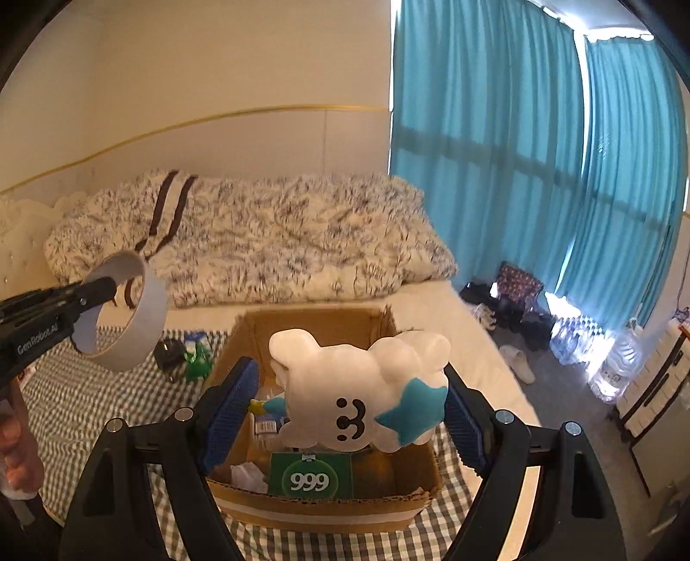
Which one's further back, point (183,168) or the white plush toy at (358,388)?
Point (183,168).

What's the z-distance of point (410,458) from the camera in m?
Approx. 0.244 m.

Estimate how far from the lens the box at (319,319) is. Measure in m.
Approx. 0.393 m.

Would you say point (483,216) sits under 1.1 m away from the camera? Return a boolean.
False

Find the real distance, not the image one, between the box at (319,319) and the white plush toy at (358,388). Measure in m.
Approx. 0.310 m.

Give me the range from the camera to point (443,191). Measure in m.
Approx. 1.397 m.

ok so point (352,443) and point (170,155), which one is further away from the camera in this shot
Point (170,155).

